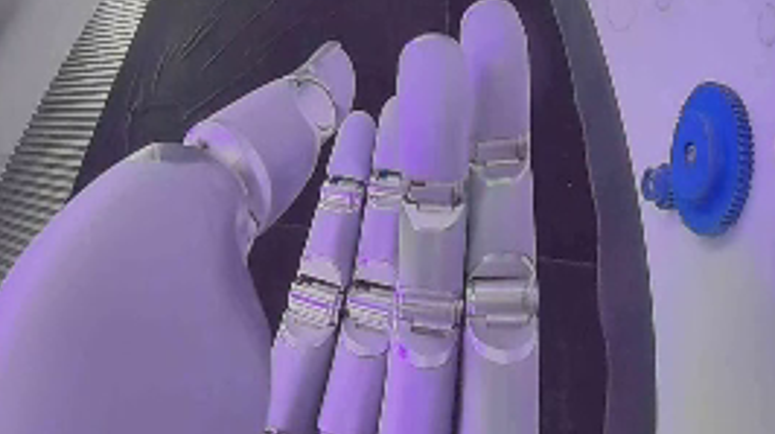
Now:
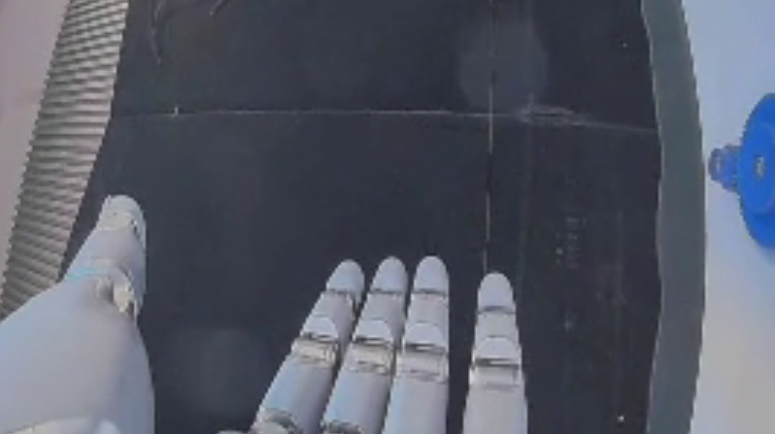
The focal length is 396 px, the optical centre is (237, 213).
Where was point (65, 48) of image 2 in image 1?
[40, 122]
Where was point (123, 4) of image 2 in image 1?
[103, 95]
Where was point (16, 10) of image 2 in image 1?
[1, 77]
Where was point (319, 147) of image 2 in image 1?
[267, 256]
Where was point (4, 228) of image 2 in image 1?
out of view
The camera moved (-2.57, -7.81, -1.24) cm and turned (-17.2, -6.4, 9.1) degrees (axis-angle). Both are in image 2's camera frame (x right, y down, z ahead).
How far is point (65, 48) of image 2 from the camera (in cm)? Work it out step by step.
In image 1: (40, 122)
Lens distortion: too large to triangulate
Depth ≈ 136.1 cm
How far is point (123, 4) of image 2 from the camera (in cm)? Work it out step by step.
In image 1: (103, 95)
Lens distortion: too large to triangulate
Depth ≈ 122.0 cm
